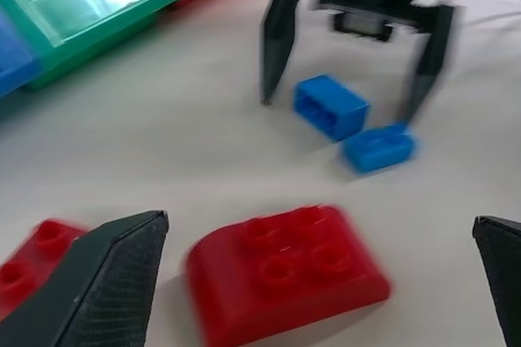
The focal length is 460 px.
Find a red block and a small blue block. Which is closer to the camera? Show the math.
Red block: at (279, 273), depth: about 12.8 cm
Small blue block: at (334, 110), depth: about 20.5 cm
Compare the depths: 12.8 < 20.5
Closer to the camera: red block
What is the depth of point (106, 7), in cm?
21.1
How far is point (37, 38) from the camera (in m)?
0.179
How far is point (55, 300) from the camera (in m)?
0.064
